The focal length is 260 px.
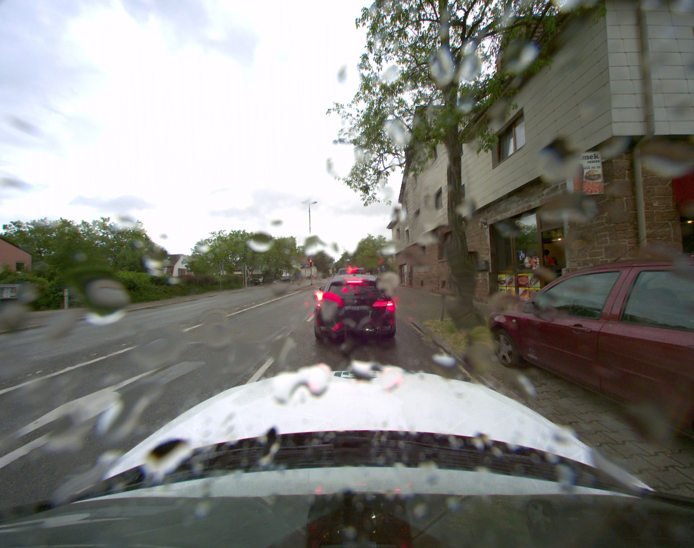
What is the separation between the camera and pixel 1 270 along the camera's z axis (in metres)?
19.1

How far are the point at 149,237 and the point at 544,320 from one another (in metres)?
69.5

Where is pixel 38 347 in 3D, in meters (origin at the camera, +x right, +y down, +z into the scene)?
(-7.35, 1.74, 6.10)

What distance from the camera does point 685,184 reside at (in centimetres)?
503

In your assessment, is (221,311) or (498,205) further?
(221,311)

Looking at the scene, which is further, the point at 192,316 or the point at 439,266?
the point at 439,266

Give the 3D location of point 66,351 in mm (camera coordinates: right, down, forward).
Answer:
(-6008, 1649, 5475)

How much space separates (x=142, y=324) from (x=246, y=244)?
50.6 metres

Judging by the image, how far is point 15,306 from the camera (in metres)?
16.4

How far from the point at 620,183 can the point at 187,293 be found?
27.2 meters

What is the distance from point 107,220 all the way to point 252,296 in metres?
53.3

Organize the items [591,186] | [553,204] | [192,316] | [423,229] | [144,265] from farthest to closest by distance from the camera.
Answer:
[144,265] → [423,229] → [192,316] → [553,204] → [591,186]

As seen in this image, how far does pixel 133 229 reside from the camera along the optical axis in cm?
5345

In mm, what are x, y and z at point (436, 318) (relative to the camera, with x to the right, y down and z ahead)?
(2540, 1346, 7762)

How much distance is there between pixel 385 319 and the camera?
5378 mm

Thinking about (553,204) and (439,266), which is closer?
(553,204)

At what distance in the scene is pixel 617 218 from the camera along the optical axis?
17.3ft

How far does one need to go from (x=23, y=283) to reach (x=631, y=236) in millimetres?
28752

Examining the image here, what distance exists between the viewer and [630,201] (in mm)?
5273

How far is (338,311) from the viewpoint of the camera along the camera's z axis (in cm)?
544

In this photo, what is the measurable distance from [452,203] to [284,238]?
179 feet

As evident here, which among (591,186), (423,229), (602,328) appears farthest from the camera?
(423,229)

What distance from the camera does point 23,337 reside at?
301 inches
